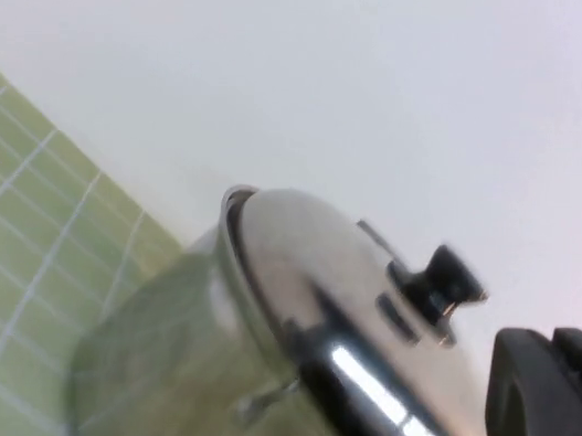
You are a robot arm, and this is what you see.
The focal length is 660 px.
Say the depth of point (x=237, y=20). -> Around 52.5 centimeters.
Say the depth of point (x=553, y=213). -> Around 59.2 centimeters.
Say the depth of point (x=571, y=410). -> Around 8.5 centimeters.
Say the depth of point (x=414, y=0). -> Around 51.2 centimeters.
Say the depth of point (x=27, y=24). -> Around 52.9 centimeters.
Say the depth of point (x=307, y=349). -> Around 27.1 centimeters.
